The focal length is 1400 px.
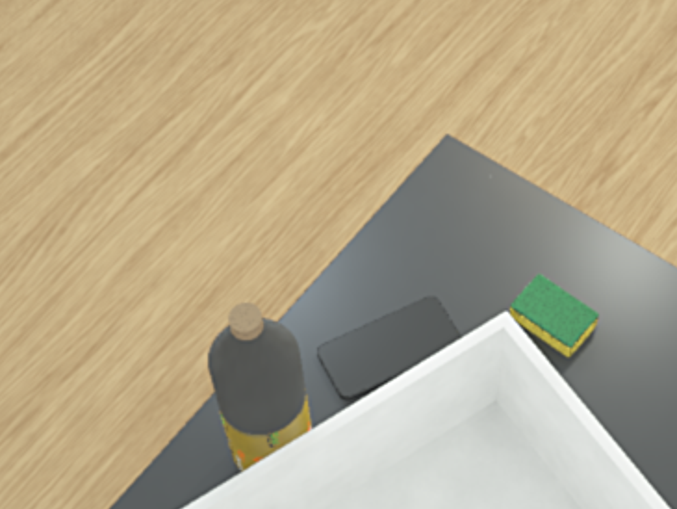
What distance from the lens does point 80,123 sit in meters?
2.727

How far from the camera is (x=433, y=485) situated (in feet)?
4.911

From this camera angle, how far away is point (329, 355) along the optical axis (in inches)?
62.22

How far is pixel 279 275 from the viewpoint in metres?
2.522

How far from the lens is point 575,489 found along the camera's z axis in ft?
4.790

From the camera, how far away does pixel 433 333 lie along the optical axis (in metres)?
1.589

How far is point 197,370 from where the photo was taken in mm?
2429

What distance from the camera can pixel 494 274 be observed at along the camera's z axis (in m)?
1.636

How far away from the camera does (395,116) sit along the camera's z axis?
2700mm
